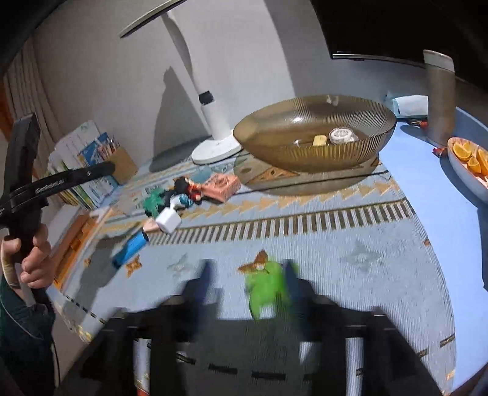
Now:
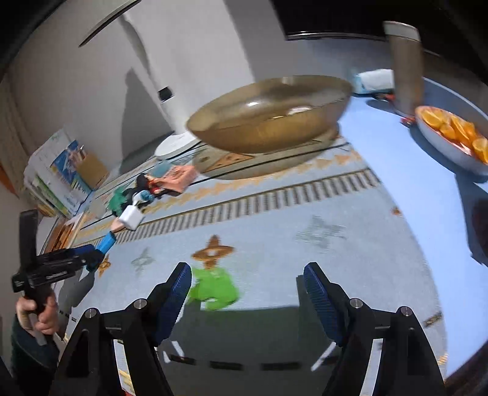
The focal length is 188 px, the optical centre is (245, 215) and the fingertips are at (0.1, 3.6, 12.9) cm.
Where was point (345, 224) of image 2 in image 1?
[384, 251]
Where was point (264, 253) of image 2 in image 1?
[311, 272]
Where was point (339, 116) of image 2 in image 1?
[383, 145]
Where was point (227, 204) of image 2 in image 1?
[274, 221]
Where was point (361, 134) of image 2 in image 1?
[398, 162]
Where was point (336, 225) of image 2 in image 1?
[376, 252]
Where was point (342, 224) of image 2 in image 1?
[381, 251]
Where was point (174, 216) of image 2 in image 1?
[217, 225]
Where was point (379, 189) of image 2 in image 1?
[414, 220]
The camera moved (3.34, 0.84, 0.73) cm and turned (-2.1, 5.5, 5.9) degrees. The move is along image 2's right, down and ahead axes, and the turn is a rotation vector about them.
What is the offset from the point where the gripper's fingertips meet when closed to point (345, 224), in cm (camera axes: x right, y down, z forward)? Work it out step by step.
Same point in image 1: (384, 251)
Lens distortion: too large to triangulate
Depth by eye ≈ 14.8 cm
Right of the camera ≈ 8.7 cm
Down from the camera ≈ 0.8 cm
From the fingertips = (right, down, depth) - fingertips = (8.7, 0.8, 14.8) - (0.1, 3.6, 12.9) = (8.6, -2.8, 1.9) cm
Between the fingers? no
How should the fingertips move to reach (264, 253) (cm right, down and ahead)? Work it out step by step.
Same point in image 1: (311, 272)
Lens distortion: too large to triangulate
Depth by eye ≈ 15.8 cm
Right of the camera = (x - centre x) * depth / focal length = (264 - 245) * 15.8 / 188 = 1.6 cm
Down from the camera = (y - centre y) * depth / focal length = (253 - 215) * 15.8 / 188 = 3.2 cm
From the fingertips = (right, down, depth) - fingertips = (1.6, 3.2, 15.8) - (0.1, 3.6, 12.9) = (1.5, -0.4, 2.9) cm
Between the fingers? no
